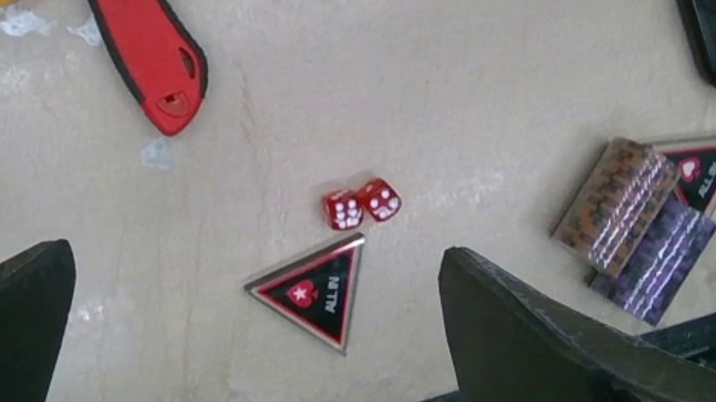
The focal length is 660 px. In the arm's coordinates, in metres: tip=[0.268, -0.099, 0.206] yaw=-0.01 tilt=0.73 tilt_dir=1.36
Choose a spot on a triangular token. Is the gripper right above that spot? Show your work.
Triangular token: at (305, 289)
Where the gripper would land: (204, 146)
Gap right in the picture ≈ 0.054 m
Gap up in the picture ≈ -0.078 m
Picture right, in the arm's axes = (cos(yaw), sin(yaw)) = (cos(-0.01), sin(-0.01)) = (1.000, -0.010)
Picture up, in the arm's axes = (-sin(yaw), cos(yaw)) = (0.010, 1.000)
Move = gap right × picture right + gap up × picture up = 0.054 × (1.000, -0.010) + (-0.078) × (0.010, 1.000) = (0.053, -0.079) m
Goal = tip + move = (0.268, -0.099) + (0.053, -0.079) = (0.321, -0.178) m
Distance to move = √(0.053² + (-0.079)²) = 0.095 m
Lined up (within 0.02 m)? 0.095 ≥ 0.02, so no
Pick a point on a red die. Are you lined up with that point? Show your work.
Red die: at (381, 201)
Where the gripper would land: (204, 146)
Gap right in the picture ≈ 0.091 m
Gap up in the picture ≈ -0.028 m
Picture right, in the arm's axes = (cos(yaw), sin(yaw)) = (cos(-0.01), sin(-0.01)) = (1.000, -0.010)
Picture up, in the arm's axes = (-sin(yaw), cos(yaw)) = (0.010, 1.000)
Move = gap right × picture right + gap up × picture up = 0.091 × (1.000, -0.010) + (-0.028) × (0.010, 1.000) = (0.091, -0.029) m
Goal = tip + move = (0.268, -0.099) + (0.091, -0.029) = (0.359, -0.128) m
Distance to move = √(0.091² + (-0.029)²) = 0.096 m
Lined up (within 0.02 m)? 0.096 ≥ 0.02, so no
